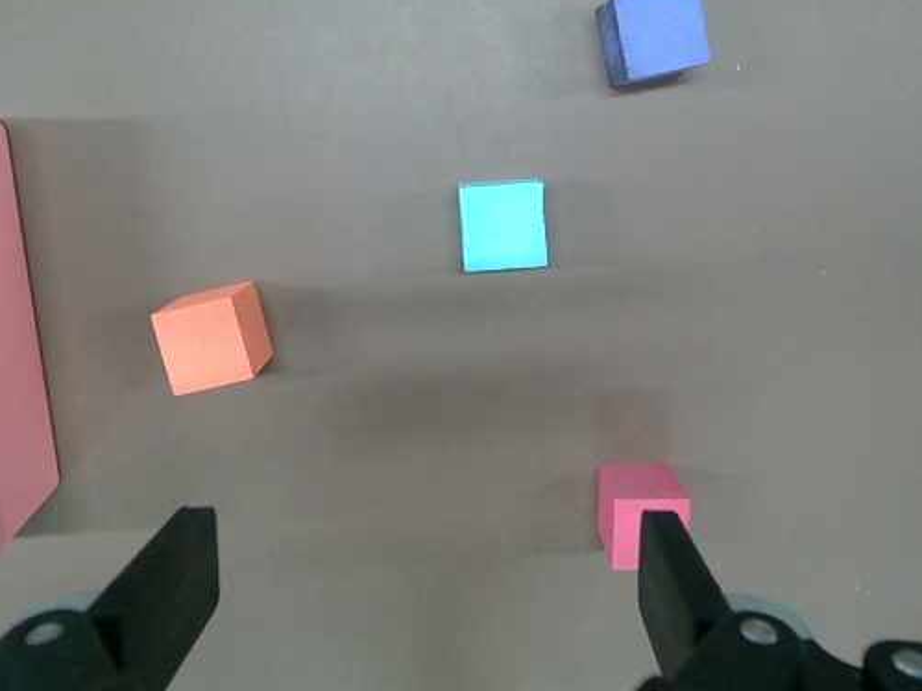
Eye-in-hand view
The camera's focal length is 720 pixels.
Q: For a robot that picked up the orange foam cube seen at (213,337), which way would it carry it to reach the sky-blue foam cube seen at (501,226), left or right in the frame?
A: right
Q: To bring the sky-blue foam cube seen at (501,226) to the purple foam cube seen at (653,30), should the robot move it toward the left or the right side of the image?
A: right
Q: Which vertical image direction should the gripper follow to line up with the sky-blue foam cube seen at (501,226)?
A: up
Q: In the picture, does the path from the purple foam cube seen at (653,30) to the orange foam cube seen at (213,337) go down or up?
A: down
